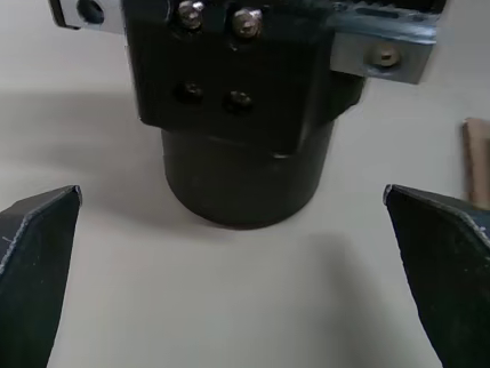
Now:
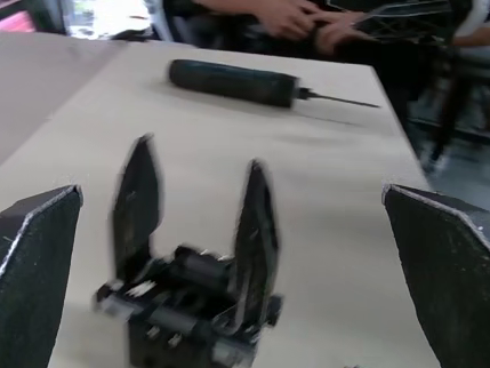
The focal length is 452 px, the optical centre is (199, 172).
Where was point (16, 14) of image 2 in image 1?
out of view
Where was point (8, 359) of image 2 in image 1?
on the gripper
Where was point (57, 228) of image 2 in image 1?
on the gripper
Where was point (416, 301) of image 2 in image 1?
on the gripper
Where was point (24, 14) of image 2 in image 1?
out of view
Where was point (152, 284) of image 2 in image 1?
out of view
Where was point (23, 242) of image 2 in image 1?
on the gripper
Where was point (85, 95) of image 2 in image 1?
out of view
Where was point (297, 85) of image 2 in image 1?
out of view
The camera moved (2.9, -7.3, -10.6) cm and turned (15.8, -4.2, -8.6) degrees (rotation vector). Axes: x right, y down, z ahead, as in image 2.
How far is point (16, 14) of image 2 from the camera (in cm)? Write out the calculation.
In image 1: out of view, so can't triangulate
Estimated depth ≈ 100.0 cm
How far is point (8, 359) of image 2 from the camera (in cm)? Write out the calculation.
In image 1: it moves with the camera, so can't triangulate
Estimated depth ≈ 6.5 cm
